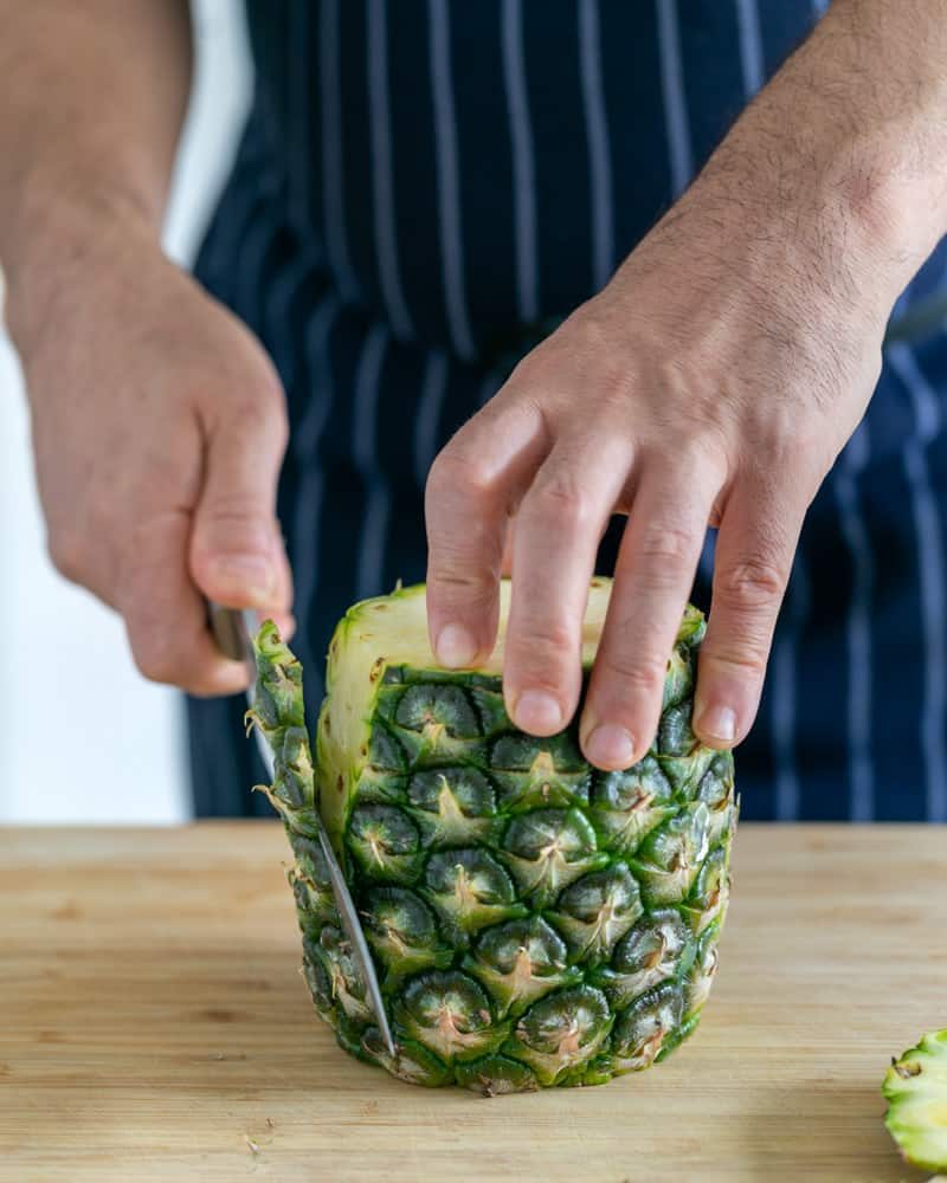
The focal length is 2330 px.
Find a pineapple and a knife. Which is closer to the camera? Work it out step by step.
Pineapple: pixel (496, 862), depth ≈ 60.6 cm
Knife: pixel (243, 650), depth ≈ 73.1 cm
Comparison: 60.6 < 73.1
Closer to the camera: pineapple
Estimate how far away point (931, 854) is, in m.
0.770
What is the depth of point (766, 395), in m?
0.591
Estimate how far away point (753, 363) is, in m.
0.593
